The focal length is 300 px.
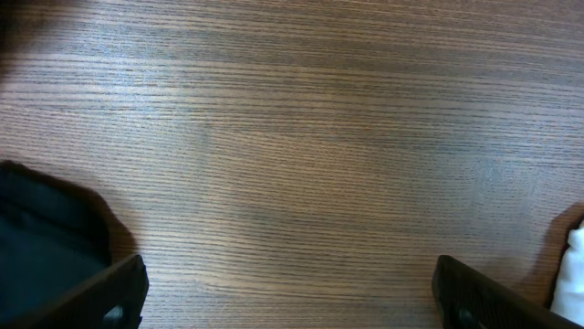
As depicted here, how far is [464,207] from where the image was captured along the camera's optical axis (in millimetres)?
182

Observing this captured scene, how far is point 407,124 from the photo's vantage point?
0.169 m

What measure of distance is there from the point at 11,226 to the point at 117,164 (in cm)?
5.1

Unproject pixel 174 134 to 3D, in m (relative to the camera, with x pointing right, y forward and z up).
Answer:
(-0.064, 0.158, 0.017)

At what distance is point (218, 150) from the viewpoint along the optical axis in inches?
6.38

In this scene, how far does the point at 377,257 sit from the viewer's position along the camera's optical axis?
0.184 metres

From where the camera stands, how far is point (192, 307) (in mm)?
180

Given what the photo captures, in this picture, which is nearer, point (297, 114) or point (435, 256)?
point (297, 114)

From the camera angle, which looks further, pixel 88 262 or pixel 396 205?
pixel 396 205

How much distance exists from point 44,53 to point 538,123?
27.4cm

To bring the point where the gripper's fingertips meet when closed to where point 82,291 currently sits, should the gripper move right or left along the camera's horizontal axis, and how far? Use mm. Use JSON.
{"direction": "left", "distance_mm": 48}

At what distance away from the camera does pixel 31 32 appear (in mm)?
143

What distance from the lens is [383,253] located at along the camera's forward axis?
0.604 feet

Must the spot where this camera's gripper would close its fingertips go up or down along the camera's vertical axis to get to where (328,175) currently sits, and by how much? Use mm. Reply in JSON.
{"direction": "up", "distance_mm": 28}

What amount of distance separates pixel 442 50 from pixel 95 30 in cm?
18.1

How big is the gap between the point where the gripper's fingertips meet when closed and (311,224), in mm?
81

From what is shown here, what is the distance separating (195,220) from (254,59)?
0.311 feet

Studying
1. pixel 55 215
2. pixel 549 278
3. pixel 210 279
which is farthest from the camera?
pixel 549 278

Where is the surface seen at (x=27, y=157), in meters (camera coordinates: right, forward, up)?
(-0.140, 0.154, 0.004)

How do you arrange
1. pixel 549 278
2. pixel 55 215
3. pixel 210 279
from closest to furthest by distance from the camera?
pixel 55 215, pixel 210 279, pixel 549 278

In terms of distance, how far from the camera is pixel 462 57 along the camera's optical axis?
0.536 ft

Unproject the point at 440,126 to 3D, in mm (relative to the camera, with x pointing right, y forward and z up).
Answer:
(85, 170, 23)

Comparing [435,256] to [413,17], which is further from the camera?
[435,256]

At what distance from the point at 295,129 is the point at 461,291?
109 millimetres

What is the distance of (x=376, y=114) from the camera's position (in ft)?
0.544

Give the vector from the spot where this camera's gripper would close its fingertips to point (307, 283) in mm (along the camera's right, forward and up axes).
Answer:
(10, 88, -40)

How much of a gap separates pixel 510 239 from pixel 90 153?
0.843 ft
